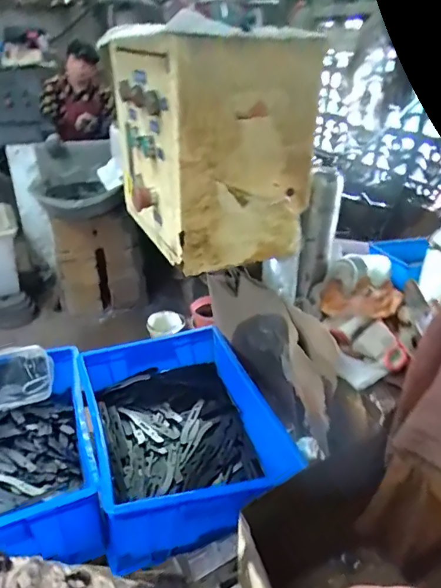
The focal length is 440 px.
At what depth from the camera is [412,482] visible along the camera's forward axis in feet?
1.730

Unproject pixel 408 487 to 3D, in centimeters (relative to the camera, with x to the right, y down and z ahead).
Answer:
(22.9, 23.6, 53.2)

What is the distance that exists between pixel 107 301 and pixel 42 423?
5.711ft

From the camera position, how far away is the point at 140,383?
955 millimetres

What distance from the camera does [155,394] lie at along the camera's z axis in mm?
964

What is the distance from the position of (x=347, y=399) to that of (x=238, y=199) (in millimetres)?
338

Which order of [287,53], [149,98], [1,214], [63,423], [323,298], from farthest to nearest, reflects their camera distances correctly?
[1,214], [63,423], [323,298], [149,98], [287,53]

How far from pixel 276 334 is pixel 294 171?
296mm

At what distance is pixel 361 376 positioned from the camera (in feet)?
1.988

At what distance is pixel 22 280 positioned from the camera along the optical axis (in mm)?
2585

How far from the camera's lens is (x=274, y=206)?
2.065 feet

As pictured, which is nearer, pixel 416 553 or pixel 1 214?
pixel 416 553

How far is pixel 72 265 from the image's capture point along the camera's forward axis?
2435 millimetres

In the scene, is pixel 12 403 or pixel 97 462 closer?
pixel 97 462

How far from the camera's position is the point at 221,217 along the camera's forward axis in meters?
0.617

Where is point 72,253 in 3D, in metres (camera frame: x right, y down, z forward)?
(-0.823, -0.226, 2.424)

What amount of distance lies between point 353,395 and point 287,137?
0.384 m

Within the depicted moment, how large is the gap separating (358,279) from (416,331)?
194 mm

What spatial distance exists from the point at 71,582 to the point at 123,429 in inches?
21.76

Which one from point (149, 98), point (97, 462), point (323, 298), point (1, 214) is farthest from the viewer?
point (1, 214)

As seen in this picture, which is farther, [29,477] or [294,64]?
[29,477]

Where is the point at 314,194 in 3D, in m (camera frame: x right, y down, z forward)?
(0.156, -0.165, 0.725)

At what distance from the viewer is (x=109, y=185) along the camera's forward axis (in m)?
2.516
